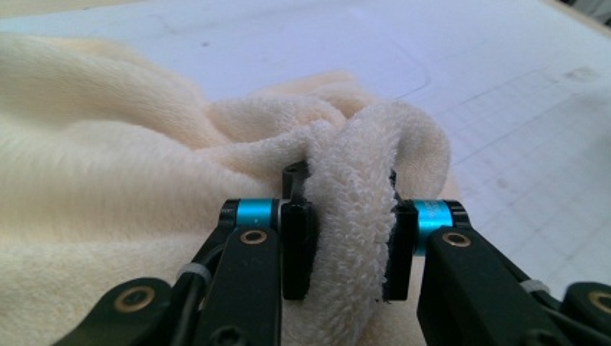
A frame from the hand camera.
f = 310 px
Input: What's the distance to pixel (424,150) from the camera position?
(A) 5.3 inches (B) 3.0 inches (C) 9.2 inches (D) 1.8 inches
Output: A
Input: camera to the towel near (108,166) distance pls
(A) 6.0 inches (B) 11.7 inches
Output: A
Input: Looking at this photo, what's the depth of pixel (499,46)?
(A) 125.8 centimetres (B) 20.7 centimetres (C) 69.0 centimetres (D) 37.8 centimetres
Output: D
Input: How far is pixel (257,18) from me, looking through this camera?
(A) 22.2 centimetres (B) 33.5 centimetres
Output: B
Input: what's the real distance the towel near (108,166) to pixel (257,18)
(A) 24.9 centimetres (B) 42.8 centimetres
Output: A
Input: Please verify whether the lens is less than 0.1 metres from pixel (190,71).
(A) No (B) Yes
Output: A
